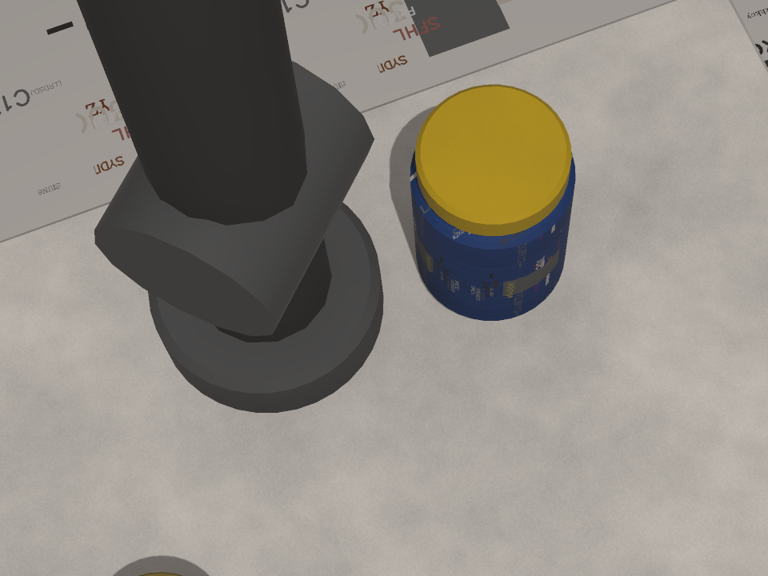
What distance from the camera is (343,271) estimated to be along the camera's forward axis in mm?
700

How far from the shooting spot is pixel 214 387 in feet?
2.273

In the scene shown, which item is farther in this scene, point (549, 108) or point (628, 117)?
point (628, 117)

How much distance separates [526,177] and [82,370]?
0.727 ft

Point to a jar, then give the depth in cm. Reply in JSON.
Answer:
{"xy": [492, 201], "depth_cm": 63.2}

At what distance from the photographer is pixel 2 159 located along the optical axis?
60.92 inches

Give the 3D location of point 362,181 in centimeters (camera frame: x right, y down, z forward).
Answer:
(-1.0, -4.8, 75.4)

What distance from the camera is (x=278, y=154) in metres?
0.551

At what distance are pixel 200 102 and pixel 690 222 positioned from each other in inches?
12.23

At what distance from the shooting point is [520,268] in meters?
0.669

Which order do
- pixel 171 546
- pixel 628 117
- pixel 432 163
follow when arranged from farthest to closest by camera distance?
1. pixel 628 117
2. pixel 171 546
3. pixel 432 163

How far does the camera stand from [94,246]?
29.47 inches

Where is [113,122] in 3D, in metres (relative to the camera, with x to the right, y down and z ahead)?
(-0.254, -0.155, 1.556)

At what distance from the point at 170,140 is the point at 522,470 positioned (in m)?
0.252

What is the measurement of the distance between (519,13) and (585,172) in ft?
2.806

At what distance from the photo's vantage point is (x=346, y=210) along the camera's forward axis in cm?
71.2

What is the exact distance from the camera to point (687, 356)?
0.715 meters
